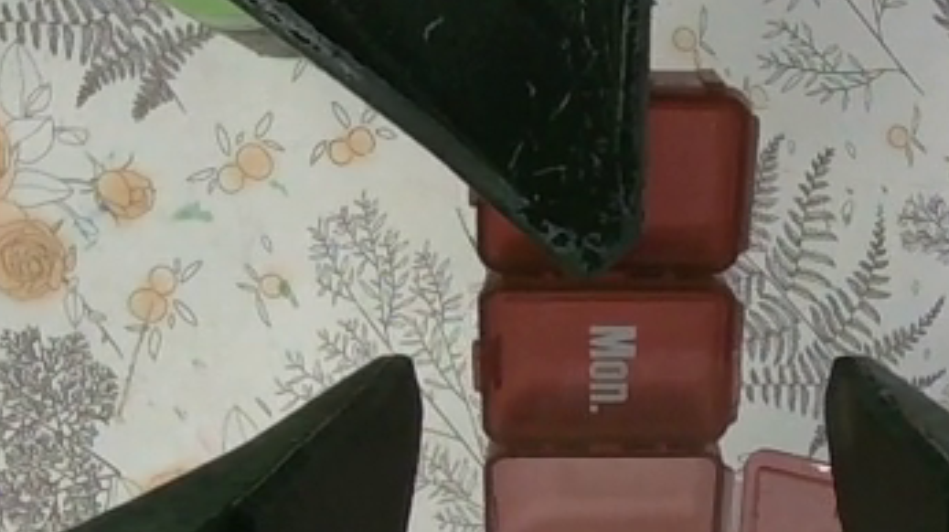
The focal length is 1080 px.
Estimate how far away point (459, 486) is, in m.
0.387
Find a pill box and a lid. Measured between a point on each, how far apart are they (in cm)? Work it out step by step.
Pill box: at (591, 363), depth ≈ 16.1 cm
Lid: at (577, 522), depth ≈ 17.2 cm
Difference across the image ≈ 2.7 cm
Depth difference = 17.2 - 16.1 = 1.1 cm
Straight-line distance = sqrt(difference across the image^2 + depth difference^2) = sqrt(2.7^2 + 1.1^2) = 2.9 cm
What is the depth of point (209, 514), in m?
0.089
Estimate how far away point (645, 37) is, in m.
0.136
